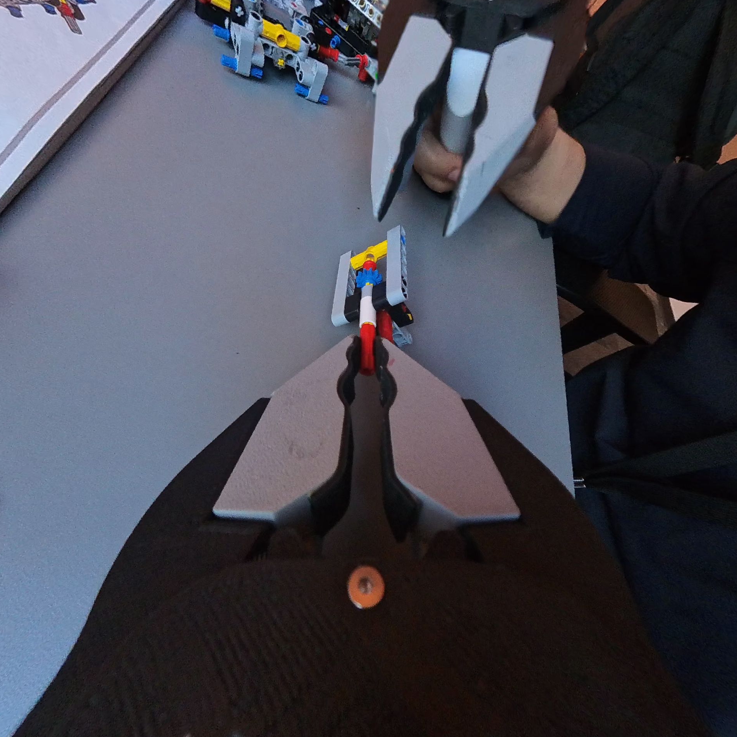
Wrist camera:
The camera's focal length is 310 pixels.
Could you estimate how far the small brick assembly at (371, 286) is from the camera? 153 mm
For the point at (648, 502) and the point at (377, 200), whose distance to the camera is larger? the point at (648, 502)
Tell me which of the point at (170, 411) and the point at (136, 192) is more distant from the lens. the point at (136, 192)
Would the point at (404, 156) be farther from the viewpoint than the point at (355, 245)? nope
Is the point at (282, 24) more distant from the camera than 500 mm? nope
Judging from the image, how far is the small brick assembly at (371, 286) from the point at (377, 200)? 39 mm
